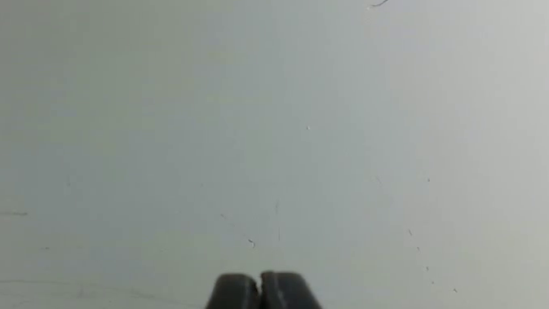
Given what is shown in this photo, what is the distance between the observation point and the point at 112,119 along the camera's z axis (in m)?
0.536

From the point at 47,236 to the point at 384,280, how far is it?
10.11 inches

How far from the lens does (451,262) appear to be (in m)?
0.506

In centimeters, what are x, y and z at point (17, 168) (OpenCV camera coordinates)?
(-19.7, 1.1, 55.9)

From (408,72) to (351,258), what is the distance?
0.443 ft

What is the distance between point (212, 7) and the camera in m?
0.504

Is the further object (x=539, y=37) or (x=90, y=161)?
(x=90, y=161)

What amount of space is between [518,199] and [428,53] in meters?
0.111

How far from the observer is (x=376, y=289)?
520 millimetres

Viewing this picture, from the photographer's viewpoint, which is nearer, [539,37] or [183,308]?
[539,37]

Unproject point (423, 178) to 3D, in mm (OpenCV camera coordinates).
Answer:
(99, 16, 499)

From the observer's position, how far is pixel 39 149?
1.813ft

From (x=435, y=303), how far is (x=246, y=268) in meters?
0.133

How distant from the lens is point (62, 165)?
55.2cm

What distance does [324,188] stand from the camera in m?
0.514

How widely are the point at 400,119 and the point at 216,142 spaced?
129 millimetres

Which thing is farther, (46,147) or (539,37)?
(46,147)

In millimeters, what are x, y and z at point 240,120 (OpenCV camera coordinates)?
(-24, -24, 516)

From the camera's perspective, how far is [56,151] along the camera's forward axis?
0.550 m

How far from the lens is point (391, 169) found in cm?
50.2

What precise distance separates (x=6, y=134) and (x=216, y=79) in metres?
0.173
